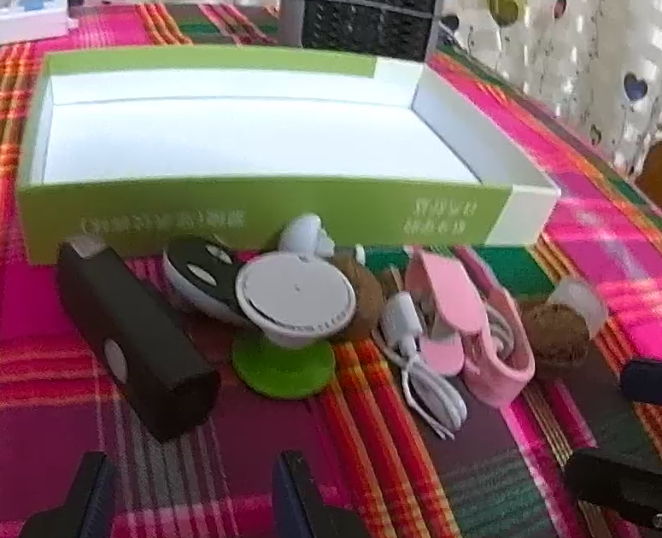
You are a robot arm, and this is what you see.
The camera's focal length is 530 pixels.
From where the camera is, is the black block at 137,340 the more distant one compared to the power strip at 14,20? nope
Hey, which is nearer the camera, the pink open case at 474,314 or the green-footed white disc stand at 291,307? green-footed white disc stand
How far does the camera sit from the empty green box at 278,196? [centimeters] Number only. 19.2
